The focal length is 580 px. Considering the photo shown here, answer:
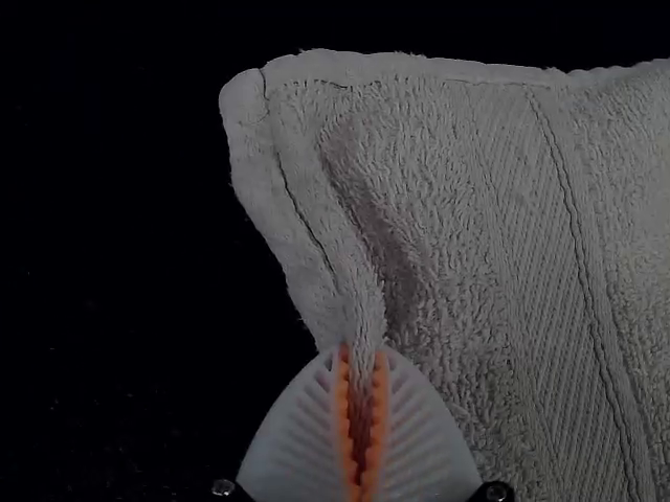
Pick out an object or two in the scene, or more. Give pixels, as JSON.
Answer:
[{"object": "towel", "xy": [440, 200]}]

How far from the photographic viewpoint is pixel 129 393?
4.43 inches

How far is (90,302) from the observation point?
0.118m
